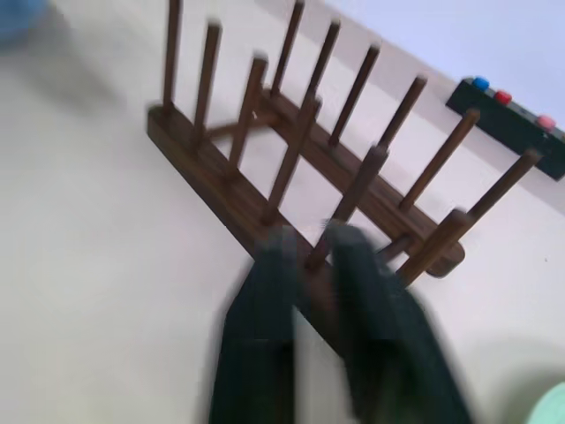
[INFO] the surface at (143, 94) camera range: 291 millimeters
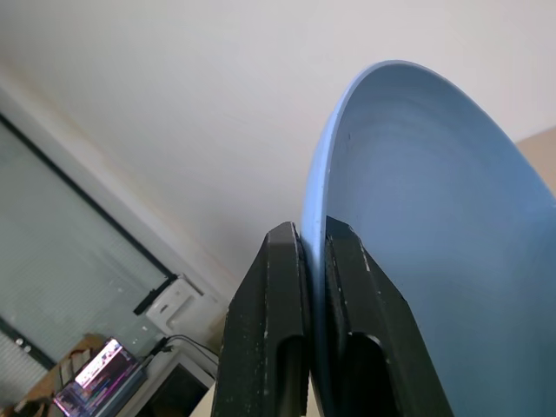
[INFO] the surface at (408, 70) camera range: 144 millimeters
